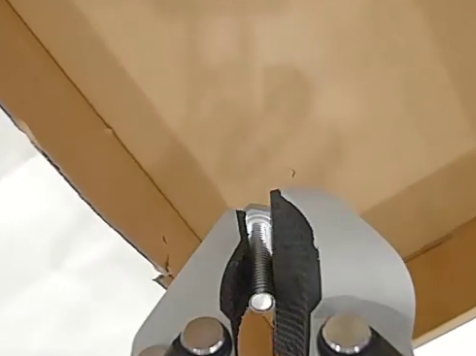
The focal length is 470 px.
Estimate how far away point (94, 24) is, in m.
0.226
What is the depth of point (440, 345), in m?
0.325
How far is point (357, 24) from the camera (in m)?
0.230
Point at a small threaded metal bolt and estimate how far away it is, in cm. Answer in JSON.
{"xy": [257, 240], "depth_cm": 12.5}
